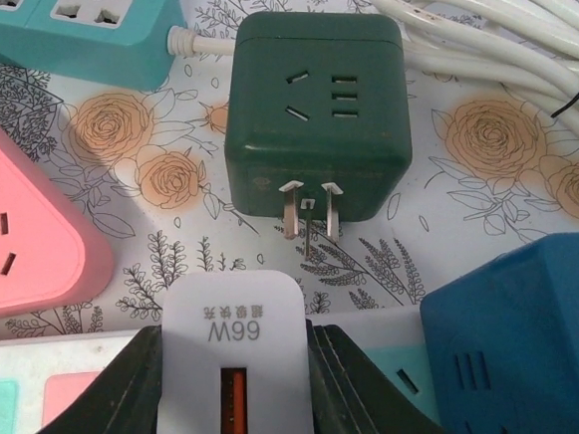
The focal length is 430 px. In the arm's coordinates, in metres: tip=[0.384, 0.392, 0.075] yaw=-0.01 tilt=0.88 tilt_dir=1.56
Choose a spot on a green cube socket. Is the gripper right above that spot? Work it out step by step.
Green cube socket: at (318, 127)
Spot straight below the gripper: (242, 350)
Error right in the picture ≈ 0.022 m
Error up in the picture ≈ 0.063 m
Picture right, in the arm's axes = (cos(yaw), sin(yaw)) = (cos(-0.01), sin(-0.01)) = (1.000, -0.010)
Picture up, in the arm's axes = (-sin(yaw), cos(yaw)) = (0.010, 1.000)
Move = error right × picture right + error up × picture up = 0.022 × (1.000, -0.010) + 0.063 × (0.010, 1.000) = (0.023, 0.063) m
Goal = tip + move = (0.384, 0.392) + (0.023, 0.063) = (0.407, 0.455) m
Length of the move = √(0.023² + 0.063²) = 0.067 m
Lined up (within 0.02 m)? 0.067 ≥ 0.02, so no
